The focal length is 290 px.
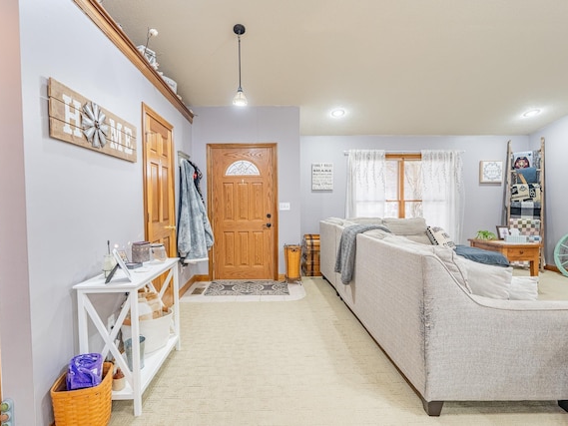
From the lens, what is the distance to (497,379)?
60.0 inches

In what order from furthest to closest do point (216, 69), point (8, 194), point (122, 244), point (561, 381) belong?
point (216, 69), point (122, 244), point (561, 381), point (8, 194)

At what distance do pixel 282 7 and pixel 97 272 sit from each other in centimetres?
256

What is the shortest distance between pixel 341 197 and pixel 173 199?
9.88ft

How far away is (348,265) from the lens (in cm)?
269

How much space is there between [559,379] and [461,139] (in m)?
4.69

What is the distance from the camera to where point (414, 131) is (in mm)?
5017

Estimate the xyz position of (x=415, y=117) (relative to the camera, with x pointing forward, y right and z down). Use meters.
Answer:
(4.53, 2.04, -1.49)

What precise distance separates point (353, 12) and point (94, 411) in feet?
11.1

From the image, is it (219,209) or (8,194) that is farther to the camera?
(219,209)

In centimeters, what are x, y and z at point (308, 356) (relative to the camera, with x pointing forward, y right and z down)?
(212, 18, 106)

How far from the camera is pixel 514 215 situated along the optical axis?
504 centimetres

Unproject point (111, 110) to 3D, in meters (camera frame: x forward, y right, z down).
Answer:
(1.93, -1.20, -0.71)

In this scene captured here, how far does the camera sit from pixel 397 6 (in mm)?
2550

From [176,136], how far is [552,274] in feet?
19.0

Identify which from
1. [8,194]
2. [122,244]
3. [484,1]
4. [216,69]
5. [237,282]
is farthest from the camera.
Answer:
[237,282]

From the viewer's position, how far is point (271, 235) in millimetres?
4237

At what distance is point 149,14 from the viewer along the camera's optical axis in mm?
2439

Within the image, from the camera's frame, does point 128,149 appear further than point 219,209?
No

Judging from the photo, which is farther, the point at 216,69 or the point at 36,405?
the point at 216,69

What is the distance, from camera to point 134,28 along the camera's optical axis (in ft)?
8.38

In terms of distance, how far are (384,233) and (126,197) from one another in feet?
7.03

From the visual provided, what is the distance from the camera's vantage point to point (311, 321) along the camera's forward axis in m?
2.75
